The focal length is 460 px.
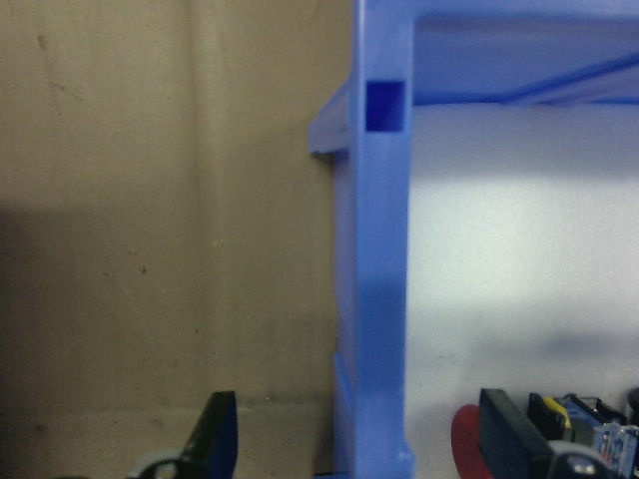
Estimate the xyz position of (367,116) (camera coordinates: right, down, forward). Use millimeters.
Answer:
(10, -26, 100)

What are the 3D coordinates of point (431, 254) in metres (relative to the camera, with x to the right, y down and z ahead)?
(0.052, 0.008, 0.221)

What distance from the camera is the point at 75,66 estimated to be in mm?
211

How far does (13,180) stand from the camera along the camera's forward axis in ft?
0.71

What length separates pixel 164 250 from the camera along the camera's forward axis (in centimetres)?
22.8

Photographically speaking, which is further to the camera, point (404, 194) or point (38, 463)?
point (38, 463)

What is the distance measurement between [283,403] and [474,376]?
0.330 ft

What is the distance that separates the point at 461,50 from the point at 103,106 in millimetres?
168

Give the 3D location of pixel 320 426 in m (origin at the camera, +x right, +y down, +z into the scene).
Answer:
(-0.001, 0.102, 0.251)

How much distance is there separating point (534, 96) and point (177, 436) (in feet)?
0.78

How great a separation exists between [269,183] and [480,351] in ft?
0.44

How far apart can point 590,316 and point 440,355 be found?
0.260 feet

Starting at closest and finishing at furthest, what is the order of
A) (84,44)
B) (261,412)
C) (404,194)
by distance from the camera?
(404,194)
(84,44)
(261,412)

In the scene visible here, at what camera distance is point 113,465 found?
24.3 centimetres

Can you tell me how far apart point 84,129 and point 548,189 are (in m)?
0.22

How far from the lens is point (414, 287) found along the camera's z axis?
22.2 centimetres

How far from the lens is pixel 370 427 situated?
0.359 ft

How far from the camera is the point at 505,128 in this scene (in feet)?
0.71

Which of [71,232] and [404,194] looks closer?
[404,194]

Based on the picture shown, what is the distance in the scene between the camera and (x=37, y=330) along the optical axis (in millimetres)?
228

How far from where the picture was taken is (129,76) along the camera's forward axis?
21.4 cm

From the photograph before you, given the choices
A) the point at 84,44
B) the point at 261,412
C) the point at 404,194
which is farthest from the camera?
the point at 261,412

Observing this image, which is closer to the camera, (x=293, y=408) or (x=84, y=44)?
(x=84, y=44)
